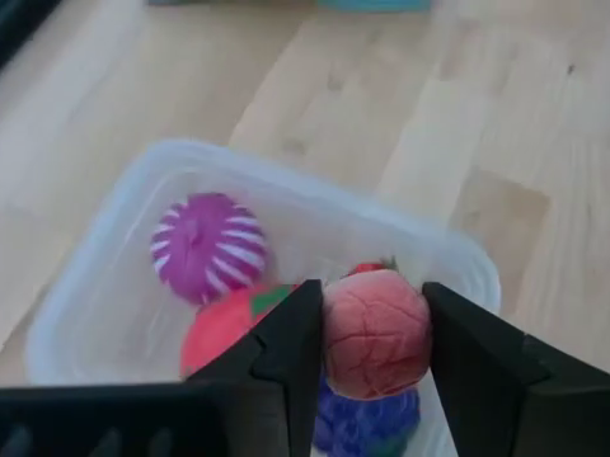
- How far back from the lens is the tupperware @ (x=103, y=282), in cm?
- 23.5 cm
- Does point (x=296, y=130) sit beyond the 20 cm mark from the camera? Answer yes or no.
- yes
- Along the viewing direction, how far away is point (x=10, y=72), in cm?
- 28.6 cm
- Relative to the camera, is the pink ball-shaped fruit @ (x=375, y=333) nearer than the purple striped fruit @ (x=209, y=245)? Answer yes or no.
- yes
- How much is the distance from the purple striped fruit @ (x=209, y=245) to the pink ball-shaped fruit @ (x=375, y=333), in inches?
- 4.7 in
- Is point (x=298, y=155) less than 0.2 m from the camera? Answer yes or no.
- no
